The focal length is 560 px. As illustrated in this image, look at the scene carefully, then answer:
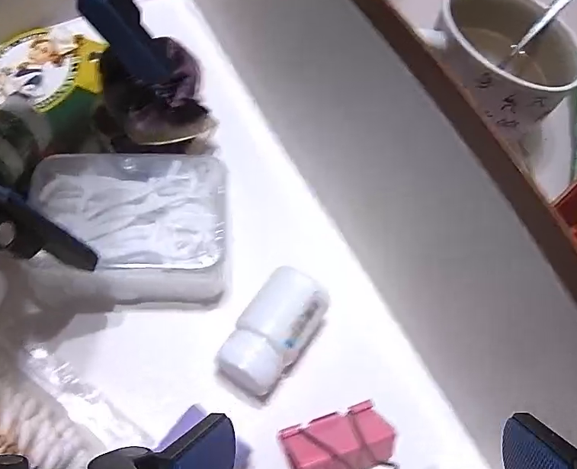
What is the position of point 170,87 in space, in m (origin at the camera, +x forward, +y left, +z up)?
(0.254, 0.055, 0.068)

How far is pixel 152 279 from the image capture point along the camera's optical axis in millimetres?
224

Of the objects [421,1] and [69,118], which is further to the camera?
[421,1]

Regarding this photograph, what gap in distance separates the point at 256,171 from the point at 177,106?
0.052 metres

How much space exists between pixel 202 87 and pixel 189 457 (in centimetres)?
23.1

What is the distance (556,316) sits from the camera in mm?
154

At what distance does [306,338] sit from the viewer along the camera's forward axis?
224 millimetres

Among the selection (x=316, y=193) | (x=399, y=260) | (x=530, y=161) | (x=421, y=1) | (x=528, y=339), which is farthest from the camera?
(x=421, y=1)

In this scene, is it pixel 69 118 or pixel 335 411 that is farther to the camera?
pixel 69 118

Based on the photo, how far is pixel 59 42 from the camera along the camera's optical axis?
297mm

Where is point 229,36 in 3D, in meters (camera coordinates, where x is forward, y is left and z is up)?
(0.293, 0.033, 0.106)

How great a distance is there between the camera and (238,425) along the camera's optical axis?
21.8 cm

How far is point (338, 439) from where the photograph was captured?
0.211m

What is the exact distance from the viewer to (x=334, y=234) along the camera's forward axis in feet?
0.868

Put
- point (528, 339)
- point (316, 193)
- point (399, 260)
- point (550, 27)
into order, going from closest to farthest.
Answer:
point (528, 339) < point (399, 260) < point (316, 193) < point (550, 27)

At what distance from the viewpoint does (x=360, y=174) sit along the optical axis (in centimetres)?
22.7

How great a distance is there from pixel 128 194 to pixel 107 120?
0.048 m

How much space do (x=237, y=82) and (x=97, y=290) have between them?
0.451ft

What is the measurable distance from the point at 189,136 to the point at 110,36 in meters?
0.062

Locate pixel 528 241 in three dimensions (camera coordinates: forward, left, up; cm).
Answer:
(15.6, -7.0, -0.1)

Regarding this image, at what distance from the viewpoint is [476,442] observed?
8.73 inches

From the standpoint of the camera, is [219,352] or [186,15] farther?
[186,15]

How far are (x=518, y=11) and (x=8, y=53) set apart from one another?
0.968 ft
